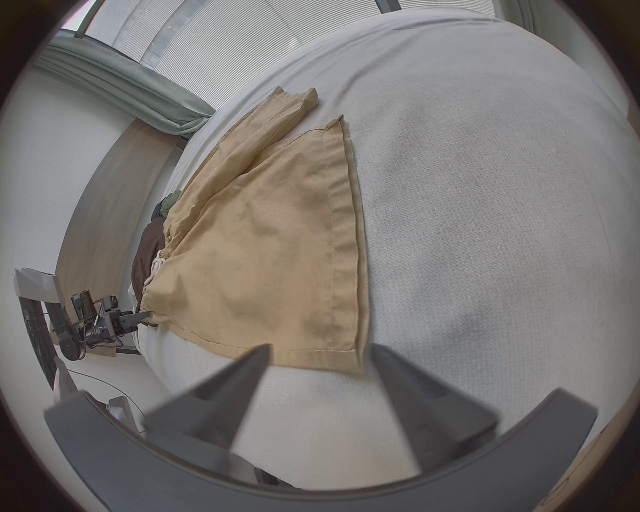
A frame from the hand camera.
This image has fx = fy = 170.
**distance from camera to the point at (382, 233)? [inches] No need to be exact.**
4in.

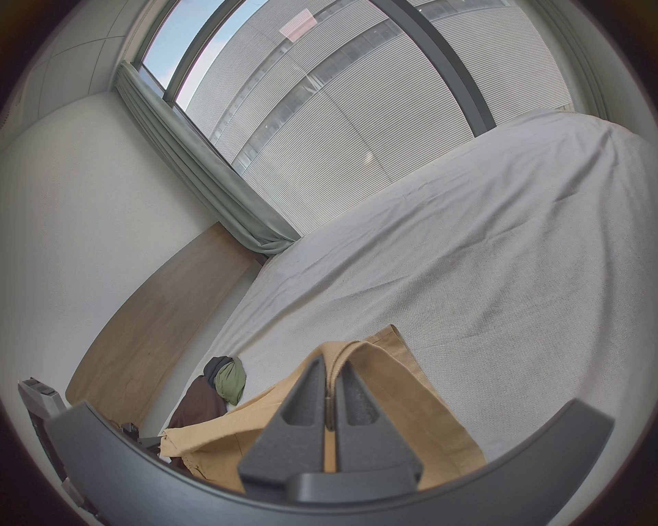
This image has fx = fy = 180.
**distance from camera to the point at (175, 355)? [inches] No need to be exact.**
25in.

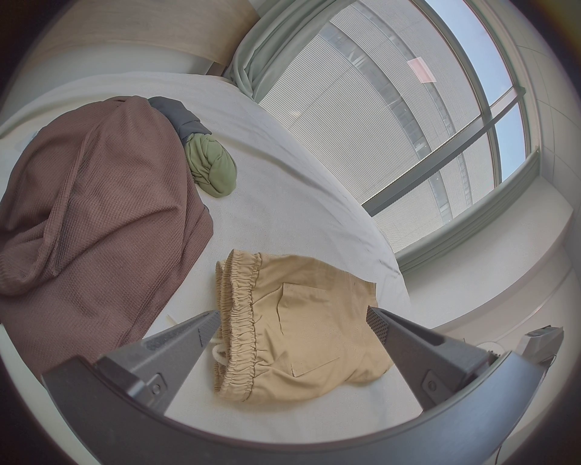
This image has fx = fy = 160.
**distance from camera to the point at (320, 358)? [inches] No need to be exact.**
7in.

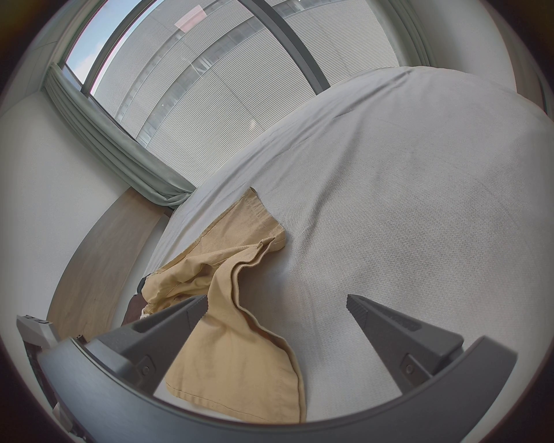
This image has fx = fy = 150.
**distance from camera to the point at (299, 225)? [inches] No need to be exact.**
8in.

